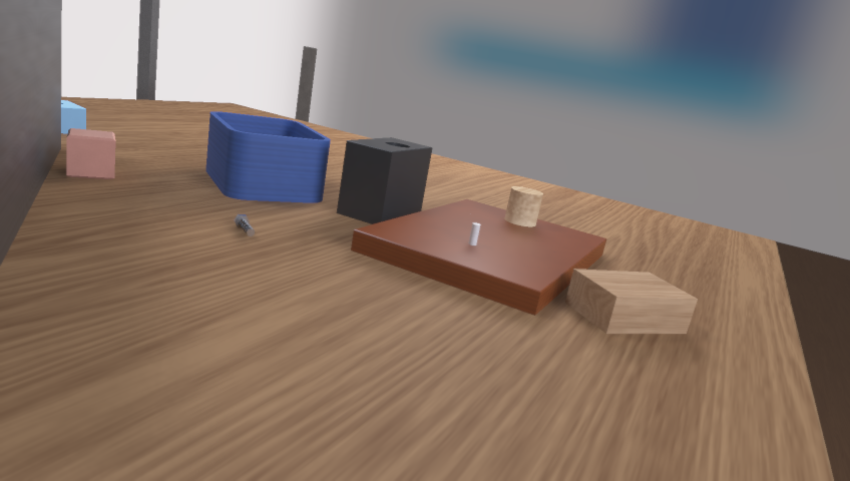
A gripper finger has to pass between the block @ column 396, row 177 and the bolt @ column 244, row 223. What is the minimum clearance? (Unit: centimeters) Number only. 8
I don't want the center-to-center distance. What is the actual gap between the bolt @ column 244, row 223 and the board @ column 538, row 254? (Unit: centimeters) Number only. 6
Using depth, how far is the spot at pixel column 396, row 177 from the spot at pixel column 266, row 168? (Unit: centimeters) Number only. 9
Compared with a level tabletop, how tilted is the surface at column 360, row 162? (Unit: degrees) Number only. 90
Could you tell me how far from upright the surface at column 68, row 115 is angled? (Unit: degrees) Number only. 0
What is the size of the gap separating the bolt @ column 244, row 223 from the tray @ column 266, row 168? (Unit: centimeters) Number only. 6
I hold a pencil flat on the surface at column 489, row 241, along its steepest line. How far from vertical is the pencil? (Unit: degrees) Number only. 90
